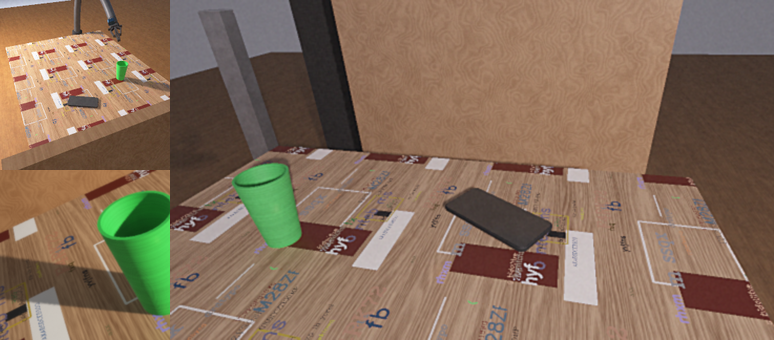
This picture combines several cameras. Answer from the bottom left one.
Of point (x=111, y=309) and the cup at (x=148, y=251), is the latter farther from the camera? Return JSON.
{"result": false}

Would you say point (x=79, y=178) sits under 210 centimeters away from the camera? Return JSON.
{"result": true}

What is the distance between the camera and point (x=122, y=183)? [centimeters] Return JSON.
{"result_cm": 53.6}

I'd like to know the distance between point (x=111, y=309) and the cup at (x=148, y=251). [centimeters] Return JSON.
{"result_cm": 10.9}

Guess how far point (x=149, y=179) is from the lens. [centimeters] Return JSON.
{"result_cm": 51.4}

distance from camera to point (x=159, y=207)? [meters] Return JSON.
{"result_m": 0.289}

